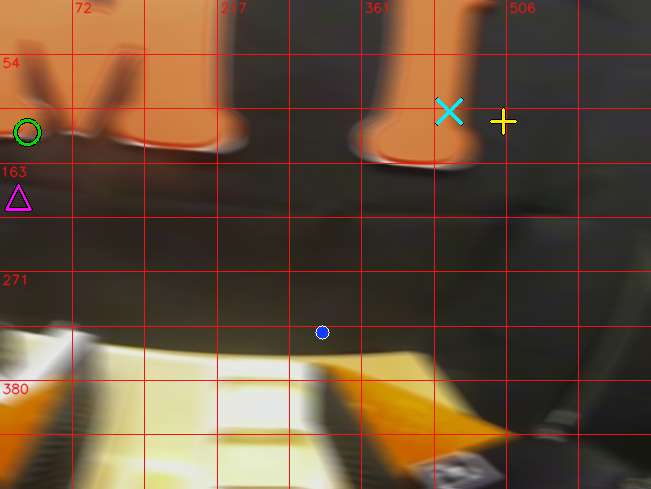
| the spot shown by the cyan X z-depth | 0.549 m |
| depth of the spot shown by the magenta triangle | 0.485 m |
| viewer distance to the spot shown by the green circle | 0.440 m |
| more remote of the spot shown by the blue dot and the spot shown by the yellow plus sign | the spot shown by the blue dot |
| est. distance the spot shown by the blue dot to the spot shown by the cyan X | 0.413 m |
